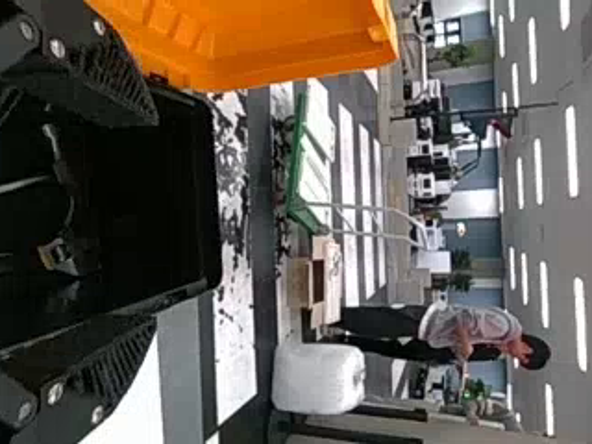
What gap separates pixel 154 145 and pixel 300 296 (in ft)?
7.942

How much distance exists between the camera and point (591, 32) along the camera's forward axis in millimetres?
4696

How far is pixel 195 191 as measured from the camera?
14.71 inches

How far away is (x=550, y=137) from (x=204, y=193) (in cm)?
787.0

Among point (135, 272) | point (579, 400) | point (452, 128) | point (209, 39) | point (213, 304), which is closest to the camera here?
point (209, 39)

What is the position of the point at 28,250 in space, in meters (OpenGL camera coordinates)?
(-0.232, -0.025, -0.347)

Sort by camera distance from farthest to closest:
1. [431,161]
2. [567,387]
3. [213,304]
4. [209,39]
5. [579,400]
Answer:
[431,161] → [567,387] → [579,400] → [213,304] → [209,39]

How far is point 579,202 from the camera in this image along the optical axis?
5.410m

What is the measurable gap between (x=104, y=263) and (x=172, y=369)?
4.453 ft

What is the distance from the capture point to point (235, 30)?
0.327 metres

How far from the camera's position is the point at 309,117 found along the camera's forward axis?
8.975ft

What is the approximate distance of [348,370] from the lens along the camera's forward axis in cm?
231.9

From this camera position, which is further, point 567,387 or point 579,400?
point 567,387

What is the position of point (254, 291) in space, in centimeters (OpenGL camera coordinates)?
(-24.2, -40.4, -234.4)

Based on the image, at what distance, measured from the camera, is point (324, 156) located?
3.013m

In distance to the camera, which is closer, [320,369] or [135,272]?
[135,272]

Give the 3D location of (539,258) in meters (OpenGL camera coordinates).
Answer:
(4.761, -0.707, -7.781)

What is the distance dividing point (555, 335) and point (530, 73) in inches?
200.46

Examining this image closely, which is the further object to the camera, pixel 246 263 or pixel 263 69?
pixel 246 263

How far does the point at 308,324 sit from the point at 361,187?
2436 millimetres

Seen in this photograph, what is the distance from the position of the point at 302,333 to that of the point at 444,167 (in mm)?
7912

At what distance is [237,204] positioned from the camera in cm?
219.4

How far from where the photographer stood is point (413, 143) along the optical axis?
646.2 cm
